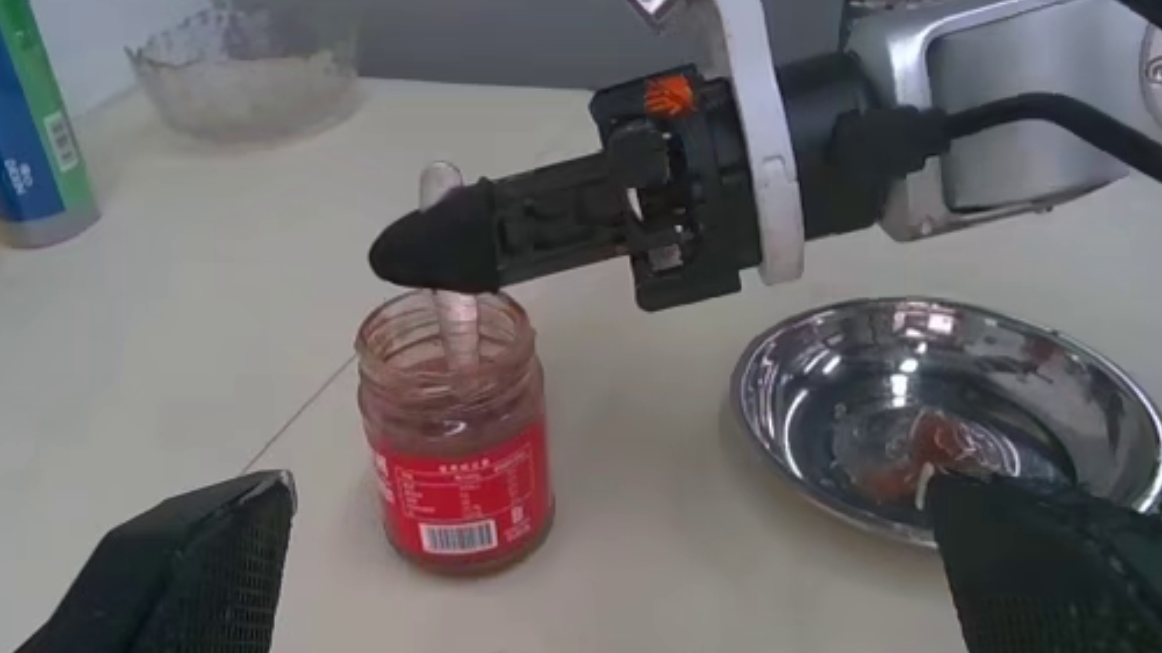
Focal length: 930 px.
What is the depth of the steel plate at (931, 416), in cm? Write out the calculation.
True size ≈ 13.4 cm
Opposite edges: (753, 442), (1140, 386)
Apparent size = √((1140 - 753)² + (442 - 386)²) = 391 px
Distance = focal length × true size / apparent size = 930 × 13.4 / 391 = 31.9 cm
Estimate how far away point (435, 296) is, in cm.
27.3
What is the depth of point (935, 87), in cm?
21.4
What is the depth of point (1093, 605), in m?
0.070
